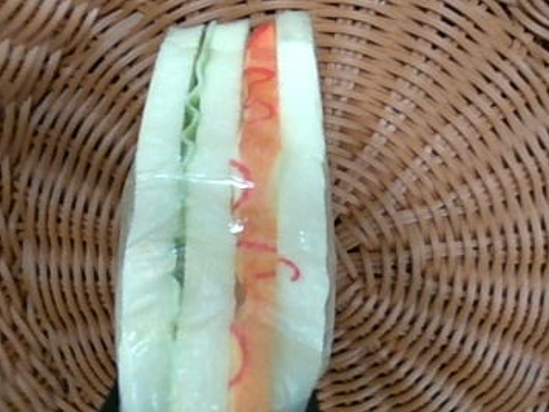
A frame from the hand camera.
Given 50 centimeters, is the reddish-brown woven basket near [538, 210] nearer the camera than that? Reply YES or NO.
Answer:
YES.
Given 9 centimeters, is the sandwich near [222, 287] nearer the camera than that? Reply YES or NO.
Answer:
NO.
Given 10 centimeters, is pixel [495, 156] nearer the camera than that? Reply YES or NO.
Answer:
NO.
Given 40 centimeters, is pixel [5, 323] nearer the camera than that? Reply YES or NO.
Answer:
YES.
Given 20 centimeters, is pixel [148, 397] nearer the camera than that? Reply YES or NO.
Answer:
YES.
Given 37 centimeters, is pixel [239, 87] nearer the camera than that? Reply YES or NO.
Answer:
YES.
